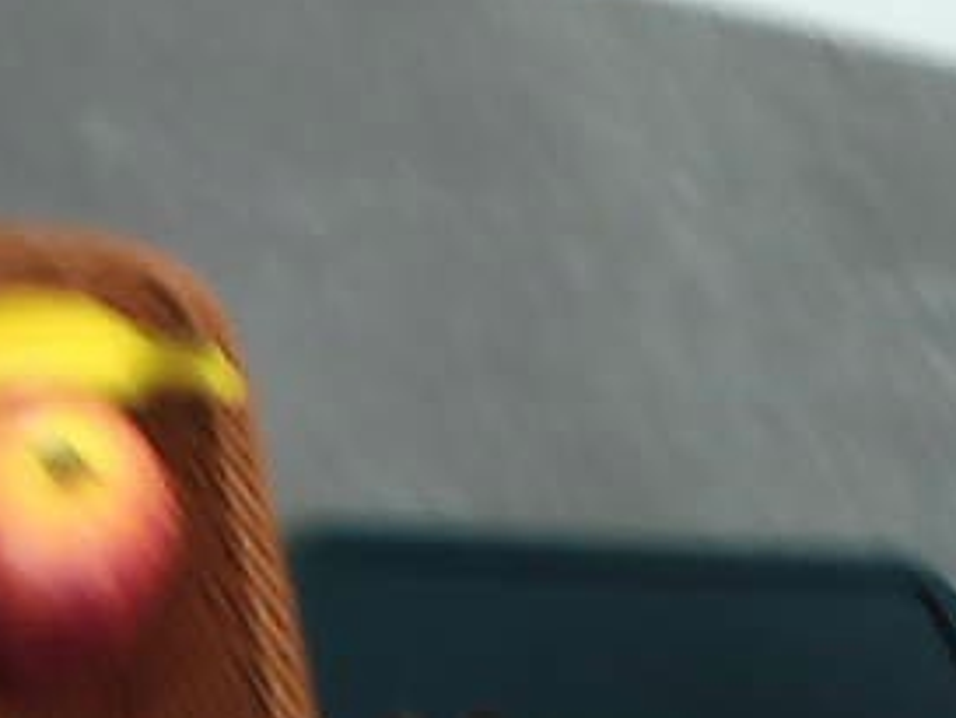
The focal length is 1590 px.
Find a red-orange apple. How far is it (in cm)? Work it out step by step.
Location: (33, 523)
Edges: (31, 390), (31, 681)
Span in pixels = 681 - 390 = 291 px
Physical span: about 6.9 cm
Distance = focal length * physical span / span in pixels = 1590 * 6.9 / 291 = 37.7 cm
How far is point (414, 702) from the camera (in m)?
0.465
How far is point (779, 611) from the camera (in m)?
0.554
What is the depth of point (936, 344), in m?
0.718
